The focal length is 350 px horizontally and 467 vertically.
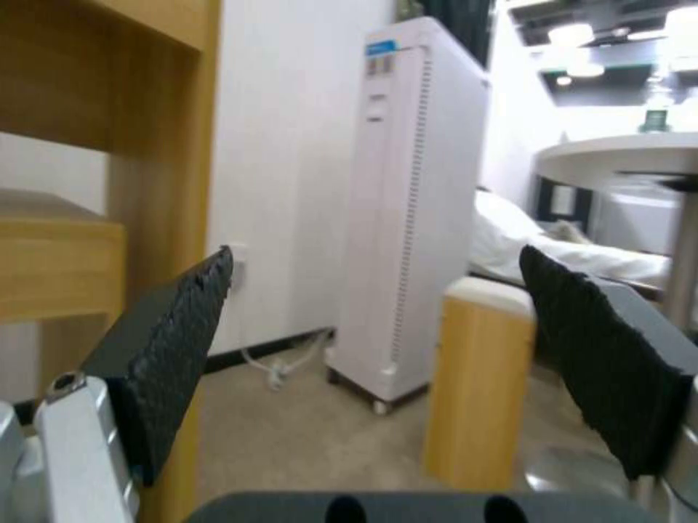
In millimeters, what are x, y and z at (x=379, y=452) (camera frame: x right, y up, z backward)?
(93, -450, -1089)

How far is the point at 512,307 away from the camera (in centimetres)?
90.4

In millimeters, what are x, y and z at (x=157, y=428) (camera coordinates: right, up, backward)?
(-44, -29, -81)

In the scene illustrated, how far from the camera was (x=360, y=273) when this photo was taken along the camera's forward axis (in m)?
1.298

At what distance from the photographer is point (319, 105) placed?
1630 mm

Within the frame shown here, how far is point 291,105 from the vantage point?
1.506 meters

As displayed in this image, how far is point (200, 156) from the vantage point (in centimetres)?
50.7

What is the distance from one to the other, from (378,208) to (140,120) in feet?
2.537

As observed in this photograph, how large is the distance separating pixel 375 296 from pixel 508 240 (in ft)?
4.194

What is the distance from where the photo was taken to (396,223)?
118.0 cm

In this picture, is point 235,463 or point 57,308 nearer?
point 57,308

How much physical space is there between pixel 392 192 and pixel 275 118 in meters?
0.587

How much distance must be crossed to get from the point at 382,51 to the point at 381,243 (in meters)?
0.506

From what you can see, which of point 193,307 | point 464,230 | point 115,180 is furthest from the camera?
point 464,230

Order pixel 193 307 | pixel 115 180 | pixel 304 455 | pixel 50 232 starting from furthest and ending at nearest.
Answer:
pixel 304 455 > pixel 115 180 > pixel 50 232 > pixel 193 307

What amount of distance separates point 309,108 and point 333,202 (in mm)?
367

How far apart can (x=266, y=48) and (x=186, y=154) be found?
1.002m

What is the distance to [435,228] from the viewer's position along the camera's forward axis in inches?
50.71

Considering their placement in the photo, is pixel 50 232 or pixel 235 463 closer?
pixel 50 232

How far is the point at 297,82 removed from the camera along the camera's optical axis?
151.5cm

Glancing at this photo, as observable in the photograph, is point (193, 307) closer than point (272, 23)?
Yes

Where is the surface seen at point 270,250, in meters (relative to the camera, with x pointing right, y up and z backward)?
(-0.344, 0.031, -1.523)

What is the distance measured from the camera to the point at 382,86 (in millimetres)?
1230
